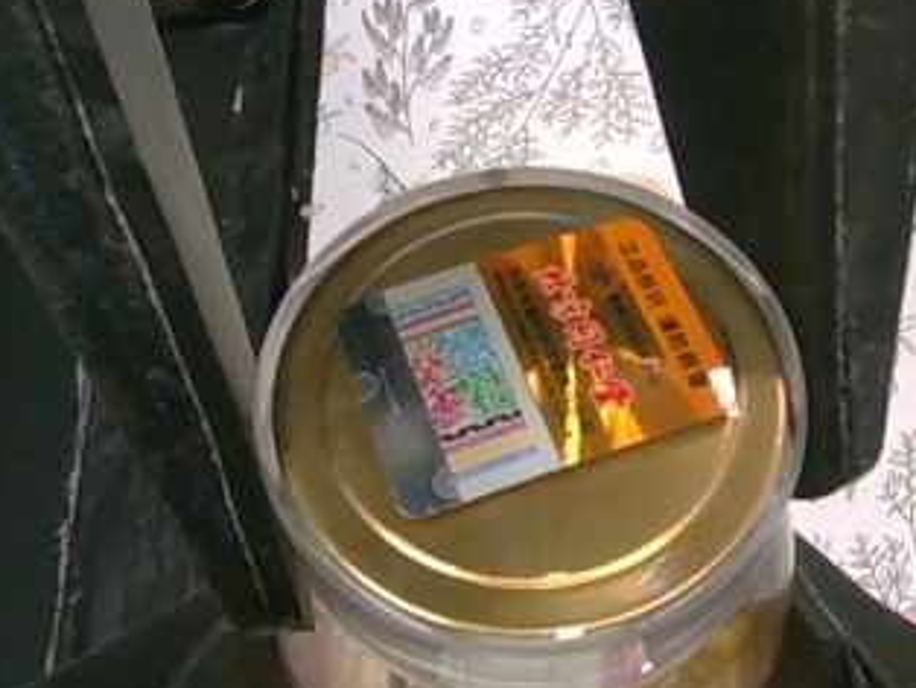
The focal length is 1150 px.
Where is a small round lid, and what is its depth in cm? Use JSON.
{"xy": [637, 511], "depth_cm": 7.7}
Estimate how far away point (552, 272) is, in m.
0.086
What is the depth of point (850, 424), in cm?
8.9
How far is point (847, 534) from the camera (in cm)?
35.2
